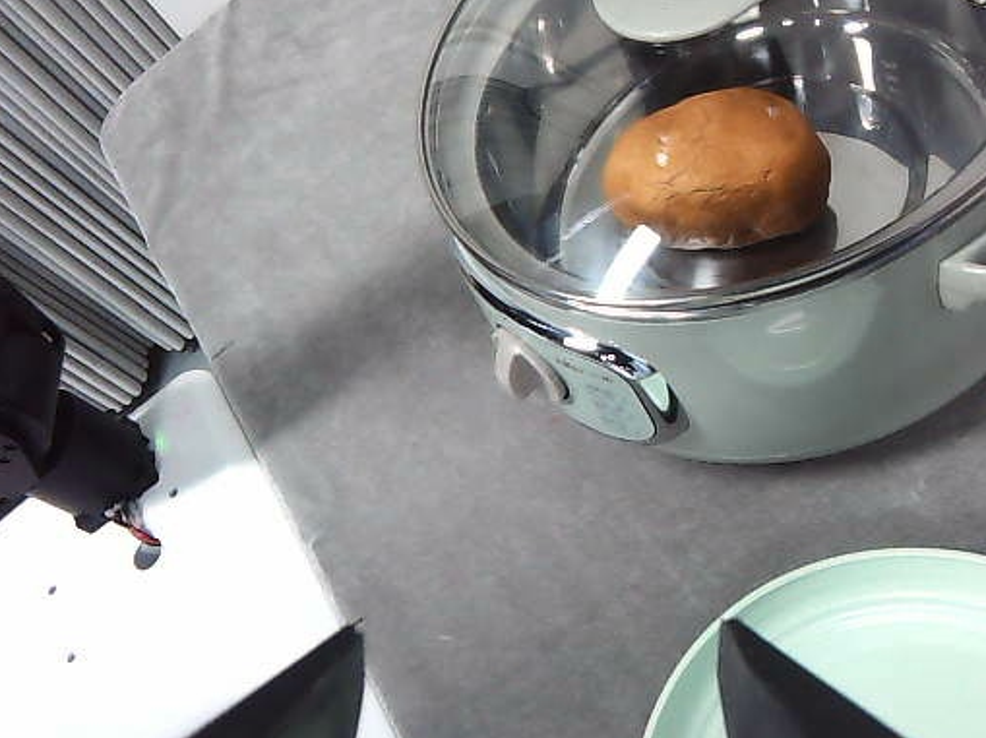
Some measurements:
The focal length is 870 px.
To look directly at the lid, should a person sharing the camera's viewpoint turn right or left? right
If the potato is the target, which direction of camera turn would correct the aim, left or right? right
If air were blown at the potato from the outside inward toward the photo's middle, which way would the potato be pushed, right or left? left
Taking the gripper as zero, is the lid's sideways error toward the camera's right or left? right
